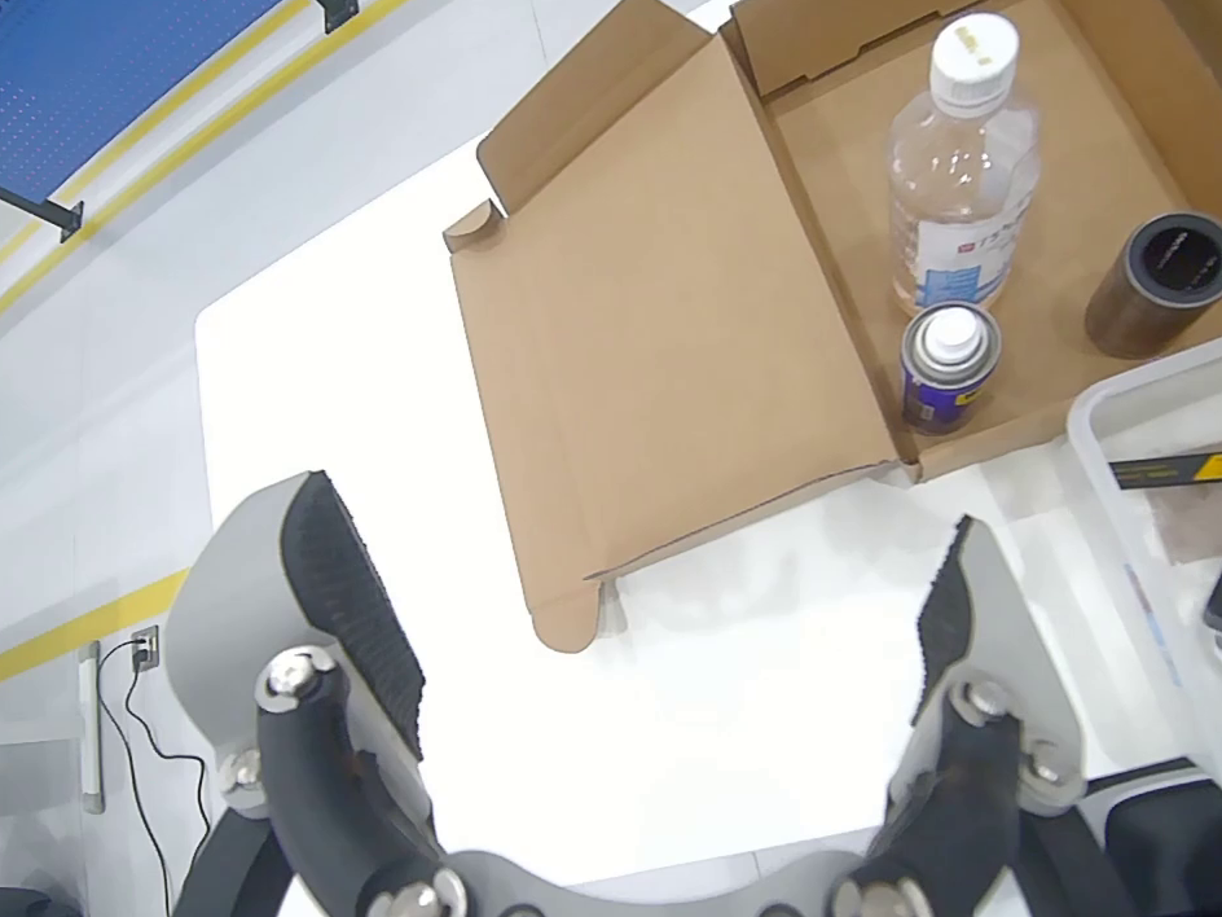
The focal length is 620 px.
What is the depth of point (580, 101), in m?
0.422
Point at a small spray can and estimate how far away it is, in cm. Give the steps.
Location: (953, 369)
Edges: (901, 369), (996, 369)
Apparent span = 996 - 901 = 95 px
Actual span ~ 4.2 cm
Depth = focal length * actual span / apparent span = 620 * 4.2 / 95 = 27.4 cm
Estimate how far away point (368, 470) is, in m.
0.519
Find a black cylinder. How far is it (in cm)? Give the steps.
Location: (1168, 283)
Edges: (1124, 245), (1193, 323)
Apparent span = sqrt((1193 - 1124)**2 + (323 - 245)**2) = 104 px
Actual span ~ 5.0 cm
Depth = focal length * actual span / apparent span = 620 * 5.0 / 104 = 29.8 cm
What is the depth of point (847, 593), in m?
0.381
